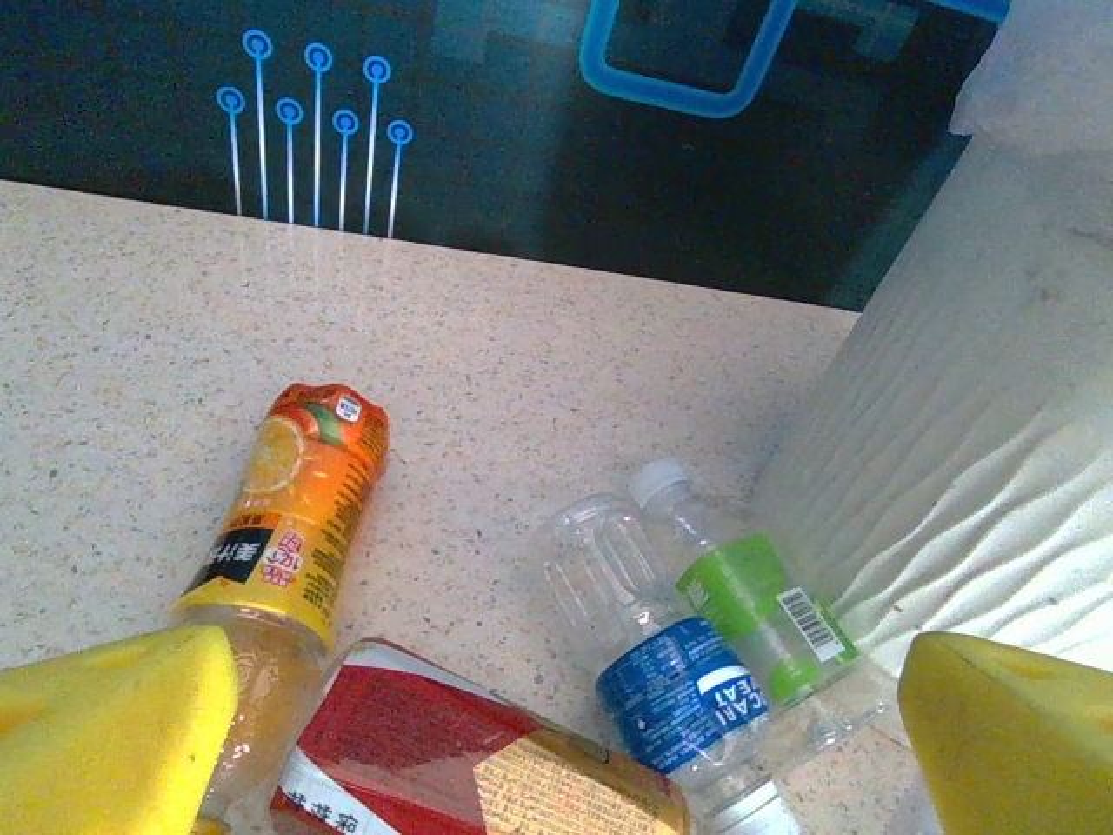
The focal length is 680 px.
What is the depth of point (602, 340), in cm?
51.0
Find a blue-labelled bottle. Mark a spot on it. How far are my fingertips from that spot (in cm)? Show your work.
Where the fingertips would meet: pixel (565, 665), depth ≈ 9.3 cm
Blue-labelled bottle: pixel (686, 705), depth ≈ 27.1 cm
Forward = object depth − fingertip depth = 27.1 − 9.3 = 17.8 cm
Right of the fingertips ≈ 5.1 cm
Down from the fingertips ≈ 8.2 cm
Distance = √(forward² + right² + down²) = √(17.8² + 5.1² + 8.2²) = 20.3 cm
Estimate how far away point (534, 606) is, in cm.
34.8
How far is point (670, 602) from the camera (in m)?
0.298
